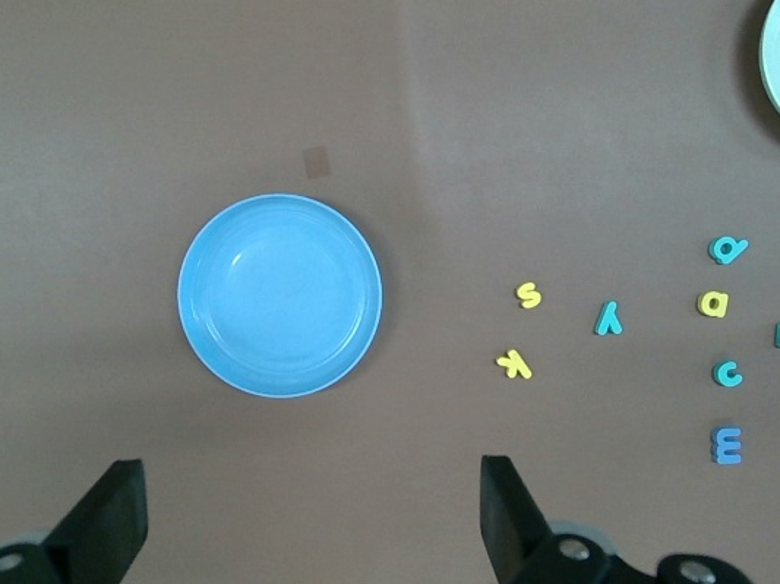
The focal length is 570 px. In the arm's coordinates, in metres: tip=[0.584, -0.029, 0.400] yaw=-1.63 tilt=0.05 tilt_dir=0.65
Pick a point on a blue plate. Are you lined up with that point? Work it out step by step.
Blue plate: pixel (281, 296)
Going straight down, the gripper lands at: (354, 294)
Offset right in the image ≈ -0.073 m
Offset up in the image ≈ -0.001 m
Image right, in the arm's axes = (cos(yaw), sin(yaw)) = (cos(-1.63), sin(-1.63)) = (-0.059, -0.998)
Image up, in the arm's axes = (-sin(yaw), cos(yaw)) = (0.998, -0.059)
Move = offset right × image right + offset up × image up = -0.073 × (-0.059, -0.998) + (-0.001) × (0.998, -0.059) = (0.003, 0.073) m
Goal = tip + move = (0.584, -0.029) + (0.003, 0.073) = (0.587, 0.044) m
Length of the move = √(0.003² + 0.073²) = 0.073 m
Lined up (within 0.02 m)? 0.073 ≥ 0.02, so no
